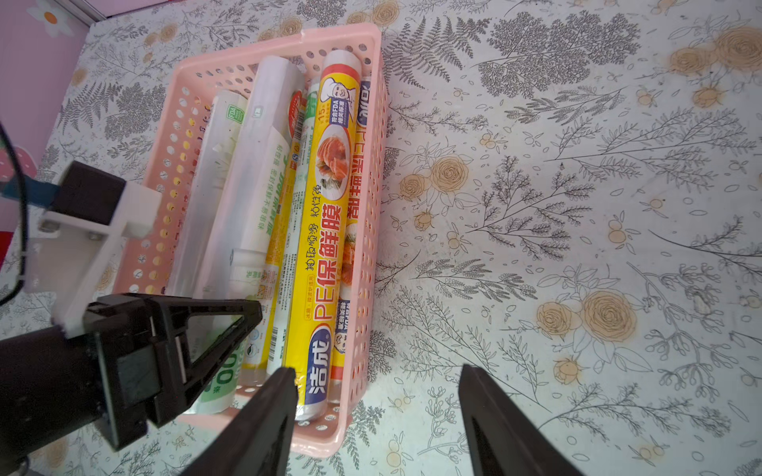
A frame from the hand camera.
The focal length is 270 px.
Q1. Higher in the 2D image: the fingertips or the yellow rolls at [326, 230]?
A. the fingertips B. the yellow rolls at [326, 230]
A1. B

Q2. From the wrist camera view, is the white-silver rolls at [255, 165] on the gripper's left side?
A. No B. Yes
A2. B

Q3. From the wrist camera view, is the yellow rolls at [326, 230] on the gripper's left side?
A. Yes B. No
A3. A

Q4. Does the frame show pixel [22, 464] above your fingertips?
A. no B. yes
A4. A

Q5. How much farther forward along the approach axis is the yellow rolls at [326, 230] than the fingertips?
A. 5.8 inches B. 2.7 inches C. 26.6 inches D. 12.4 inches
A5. A

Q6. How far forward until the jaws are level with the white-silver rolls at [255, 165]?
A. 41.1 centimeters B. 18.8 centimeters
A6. B

